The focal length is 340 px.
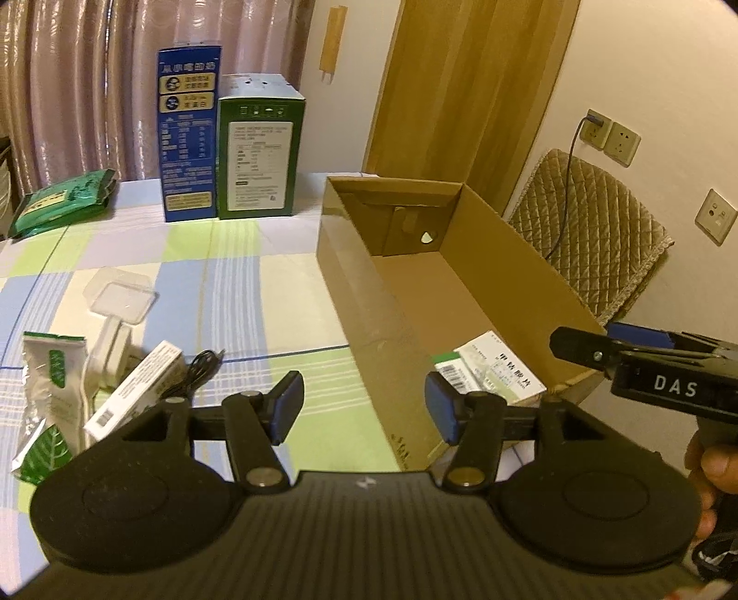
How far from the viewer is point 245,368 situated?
13.19 inches

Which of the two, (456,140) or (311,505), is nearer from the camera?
(311,505)

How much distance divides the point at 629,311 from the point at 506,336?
19.38 inches

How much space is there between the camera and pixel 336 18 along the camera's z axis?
0.75 meters

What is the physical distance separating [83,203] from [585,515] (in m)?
0.66

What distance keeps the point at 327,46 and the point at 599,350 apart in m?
1.06

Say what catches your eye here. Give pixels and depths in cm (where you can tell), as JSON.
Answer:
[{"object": "black cable", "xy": [199, 369]}, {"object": "white barcode box", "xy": [136, 390], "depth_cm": 24.6}, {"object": "clear lid", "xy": [122, 295]}, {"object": "green-leaf sachet", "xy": [46, 396]}]

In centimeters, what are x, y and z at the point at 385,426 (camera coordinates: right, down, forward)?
(1.8, 12.2, 30.5)

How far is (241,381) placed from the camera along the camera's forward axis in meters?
0.32

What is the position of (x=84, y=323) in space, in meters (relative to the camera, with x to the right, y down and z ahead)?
(-0.342, 0.034, 0.312)

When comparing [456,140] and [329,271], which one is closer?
[329,271]

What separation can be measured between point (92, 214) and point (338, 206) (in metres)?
0.45

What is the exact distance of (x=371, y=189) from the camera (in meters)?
0.43

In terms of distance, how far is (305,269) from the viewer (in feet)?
1.53

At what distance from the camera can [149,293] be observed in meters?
0.37

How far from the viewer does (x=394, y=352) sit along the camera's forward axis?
270 millimetres

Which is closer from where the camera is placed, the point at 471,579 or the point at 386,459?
the point at 471,579

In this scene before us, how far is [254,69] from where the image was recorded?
3.603 ft
